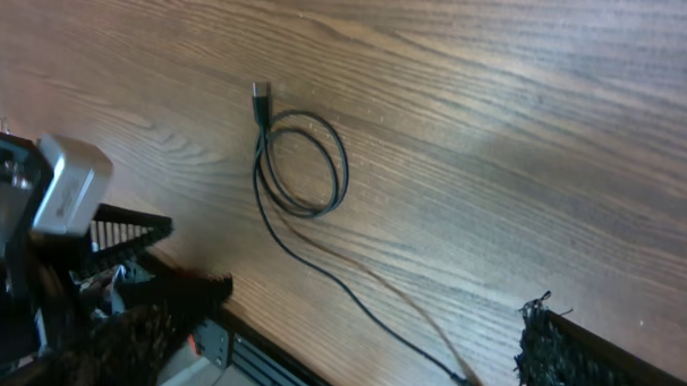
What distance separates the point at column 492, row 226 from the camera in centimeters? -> Approximately 27.6 cm.
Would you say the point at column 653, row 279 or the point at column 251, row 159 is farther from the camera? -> The point at column 251, row 159 is further away.
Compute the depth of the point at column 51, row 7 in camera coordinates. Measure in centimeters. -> Roughly 52.6 cm from the viewpoint.
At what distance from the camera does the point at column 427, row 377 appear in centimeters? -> That's 34.2 cm.
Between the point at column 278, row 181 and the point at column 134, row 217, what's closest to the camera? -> The point at column 134, row 217 is closer.
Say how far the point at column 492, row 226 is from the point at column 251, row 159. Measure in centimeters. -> Approximately 24.8 cm.
